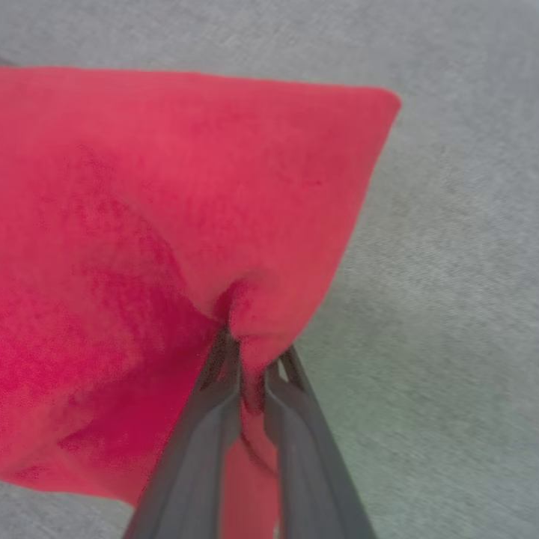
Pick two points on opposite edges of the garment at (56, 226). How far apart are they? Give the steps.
Real span ~ 15.1 cm
Edges: (10, 481), (85, 70)
Span in pixels = sqrt((85 - 10)**2 + (481 - 70)**2) = 418 px
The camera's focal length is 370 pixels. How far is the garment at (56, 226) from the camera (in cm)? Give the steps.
Depth = focal length * real span / span in pixels = 370 * 15.1 / 418 = 13.4 cm
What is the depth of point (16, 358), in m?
0.127
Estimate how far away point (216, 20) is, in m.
0.168
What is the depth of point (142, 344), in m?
0.127
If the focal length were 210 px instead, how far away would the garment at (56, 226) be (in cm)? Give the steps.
Depth = focal length * real span / span in pixels = 210 * 15.1 / 418 = 7.6 cm
